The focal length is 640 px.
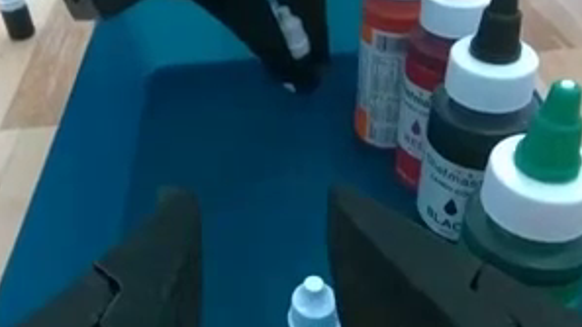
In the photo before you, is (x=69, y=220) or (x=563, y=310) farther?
(x=69, y=220)

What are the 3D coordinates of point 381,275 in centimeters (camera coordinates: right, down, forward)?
(1.1, 1.4, 8.4)

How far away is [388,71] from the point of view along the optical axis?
289mm

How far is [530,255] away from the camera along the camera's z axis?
17.7cm

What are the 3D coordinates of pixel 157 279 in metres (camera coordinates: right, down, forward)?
(-0.015, 0.013, 0.072)

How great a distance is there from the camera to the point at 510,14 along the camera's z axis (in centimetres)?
20.3

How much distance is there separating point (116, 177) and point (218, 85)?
10.1 cm

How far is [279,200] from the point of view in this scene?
30.8cm

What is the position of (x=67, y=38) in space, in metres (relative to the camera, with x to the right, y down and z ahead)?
(-0.159, -0.088, 0.429)

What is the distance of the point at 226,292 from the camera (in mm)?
270

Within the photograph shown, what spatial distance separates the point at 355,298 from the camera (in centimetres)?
9.3

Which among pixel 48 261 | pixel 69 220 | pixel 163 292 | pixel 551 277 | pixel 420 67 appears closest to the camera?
pixel 163 292

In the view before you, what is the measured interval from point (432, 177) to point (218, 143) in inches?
5.13

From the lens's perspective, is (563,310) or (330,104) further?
(330,104)

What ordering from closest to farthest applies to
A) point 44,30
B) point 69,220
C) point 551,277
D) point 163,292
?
point 163,292 → point 551,277 → point 69,220 → point 44,30

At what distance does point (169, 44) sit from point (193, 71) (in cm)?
2.3

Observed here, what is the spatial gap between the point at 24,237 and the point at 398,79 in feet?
0.563

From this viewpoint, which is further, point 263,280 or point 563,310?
point 263,280

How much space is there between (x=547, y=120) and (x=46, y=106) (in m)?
0.295

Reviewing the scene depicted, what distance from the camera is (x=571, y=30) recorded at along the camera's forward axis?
40.7 cm

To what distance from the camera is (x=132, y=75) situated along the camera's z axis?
0.356 metres

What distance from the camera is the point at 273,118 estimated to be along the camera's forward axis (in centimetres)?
35.3

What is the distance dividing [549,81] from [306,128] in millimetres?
137
